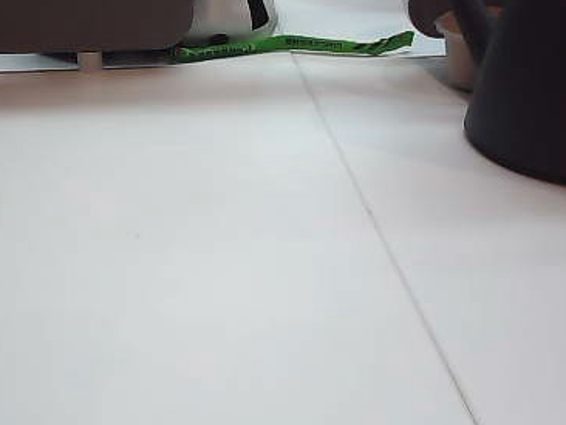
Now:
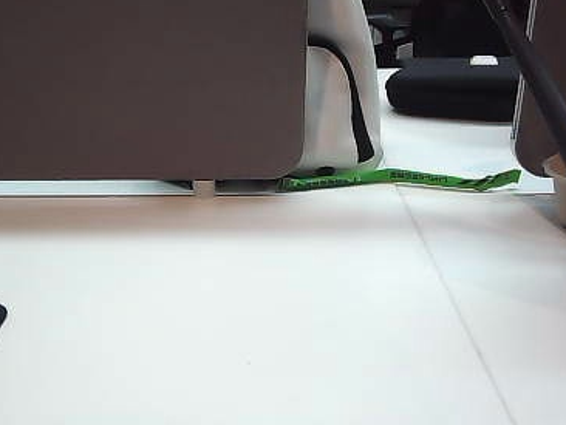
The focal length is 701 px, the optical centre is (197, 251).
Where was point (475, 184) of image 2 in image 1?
[369, 48]
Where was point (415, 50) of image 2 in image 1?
out of view
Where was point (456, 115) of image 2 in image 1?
out of view
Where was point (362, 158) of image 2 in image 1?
[256, 24]
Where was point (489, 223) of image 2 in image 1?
[383, 87]
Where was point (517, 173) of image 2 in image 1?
[410, 35]
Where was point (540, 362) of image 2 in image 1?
[430, 218]
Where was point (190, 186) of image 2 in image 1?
[75, 59]
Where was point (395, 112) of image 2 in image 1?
out of view
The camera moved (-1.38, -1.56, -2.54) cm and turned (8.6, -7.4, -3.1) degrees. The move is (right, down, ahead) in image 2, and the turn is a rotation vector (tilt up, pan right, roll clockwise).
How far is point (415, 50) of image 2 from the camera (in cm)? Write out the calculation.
In image 1: out of view, so can't triangulate
Depth ≈ 323.3 cm
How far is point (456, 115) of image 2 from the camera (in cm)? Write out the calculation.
In image 1: out of view, so can't triangulate
Depth ≈ 98.3 cm
